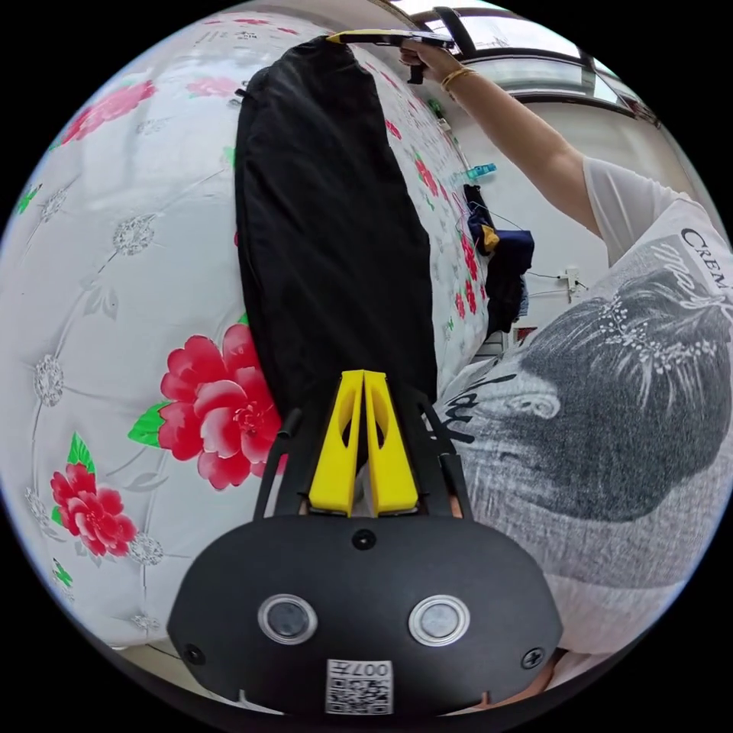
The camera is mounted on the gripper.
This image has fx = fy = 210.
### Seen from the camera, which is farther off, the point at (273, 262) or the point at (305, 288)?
Farther: the point at (305, 288)

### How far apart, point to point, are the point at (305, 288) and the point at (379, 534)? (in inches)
approx 6.6 inches

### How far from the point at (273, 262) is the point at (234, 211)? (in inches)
It comes to 2.4 inches.

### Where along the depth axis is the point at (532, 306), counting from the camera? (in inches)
It's about 43.8 inches away.

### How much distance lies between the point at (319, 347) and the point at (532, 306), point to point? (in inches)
Roughly 59.3 inches.

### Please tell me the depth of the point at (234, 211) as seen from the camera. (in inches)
Roughly 4.6 inches from the viewpoint.

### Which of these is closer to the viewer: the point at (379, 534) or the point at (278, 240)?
Should be the point at (379, 534).

